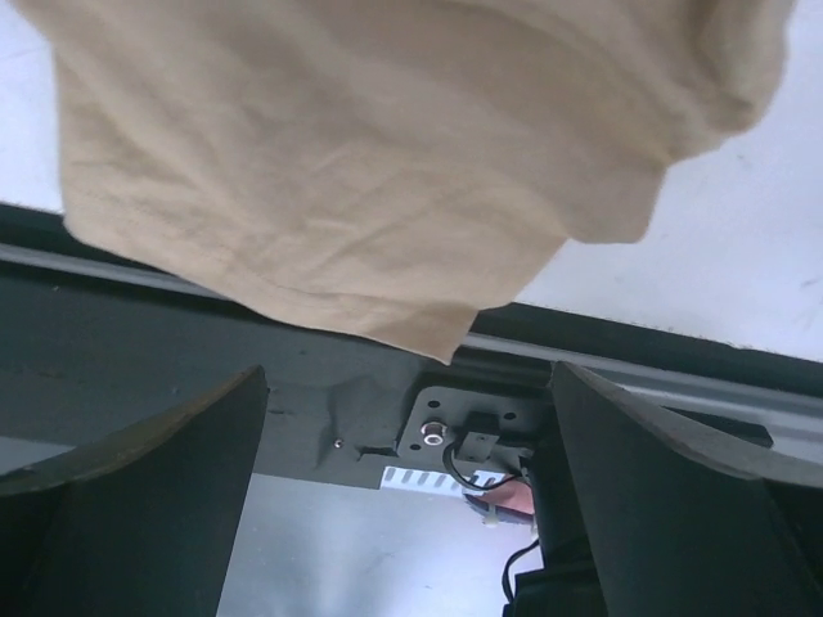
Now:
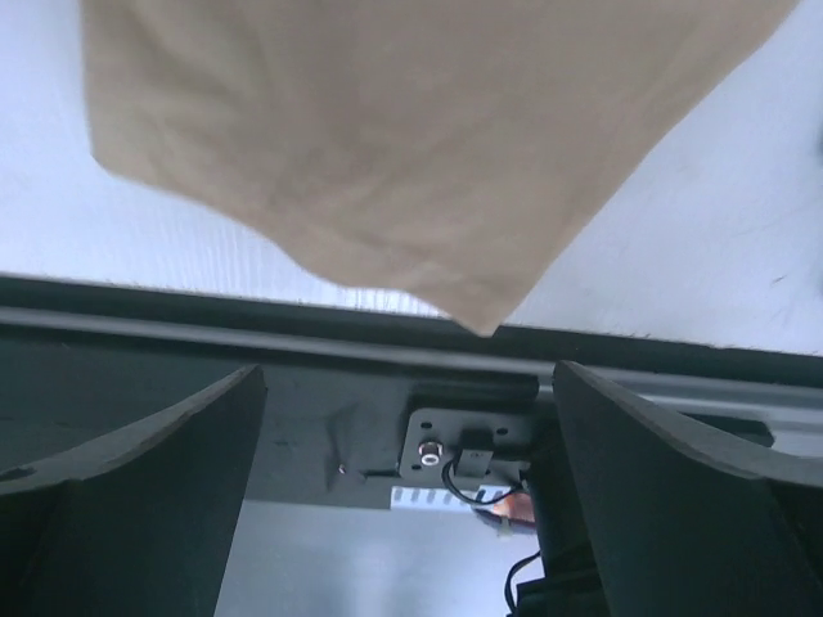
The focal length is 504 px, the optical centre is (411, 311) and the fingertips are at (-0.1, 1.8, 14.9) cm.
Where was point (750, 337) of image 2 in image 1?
[768, 340]
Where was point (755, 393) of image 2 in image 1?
[763, 397]
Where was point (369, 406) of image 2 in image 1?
[376, 380]
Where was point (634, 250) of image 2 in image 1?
[672, 241]
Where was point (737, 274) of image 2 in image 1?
[768, 274]
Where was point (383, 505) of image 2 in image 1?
[373, 484]
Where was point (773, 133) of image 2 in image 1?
out of view
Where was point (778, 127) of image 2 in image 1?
out of view
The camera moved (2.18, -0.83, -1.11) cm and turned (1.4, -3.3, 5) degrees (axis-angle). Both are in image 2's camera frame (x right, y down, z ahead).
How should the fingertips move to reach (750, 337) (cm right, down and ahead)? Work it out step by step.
In image 1: (768, 340)
Lens distortion: small
With the camera's turn undone = (768, 340) rotated by (-1.4, 3.3, -5) degrees = (816, 320)
Shift in x = 816 - 750 = 66 px
Pixels from centre = 816 - 411 = 405 px
Depth = (focal length * move right - pixels from centre * move ahead) / shift = (504 * 2.18 - 405 * (-1.11)) / 66 = (1098.72 - (-449.55)) / 66 = 1548.27 / 66 = 23.5 cm
Right of the camera: about 16.0 cm
Down from the camera: about 1.3 cm
Offset = (right, down, depth) - fingertips = (16.0, 1.3, 23.5) - (-0.1, 1.8, 14.9) = (16.1, -0.5, 8.6) cm
Is that point where the fingertips would close? no
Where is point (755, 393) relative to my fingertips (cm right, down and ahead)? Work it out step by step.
In image 1: (763, 397)
Lens distortion: small
With the camera's turn undone = (763, 397) rotated by (-1.4, 3.3, -5) degrees = (817, 380)
Shift in x = 817 - 755 = 62 px
Pixels from centre = 817 - 411 = 406 px
Depth = (focal length * move right - pixels from centre * move ahead) / shift = (504 * 2.18 - 406 * (-1.11)) / 62 = (1098.72 - (-450.66)) / 62 = 1549.38 / 62 = 25.0 cm
Right of the camera: about 17.3 cm
Down from the camera: about 4.2 cm
Offset = (right, down, depth) - fingertips = (17.3, 4.2, 25.0) - (-0.1, 1.8, 14.9) = (17.4, 2.4, 10.1) cm
Is that point where the fingertips would close? no
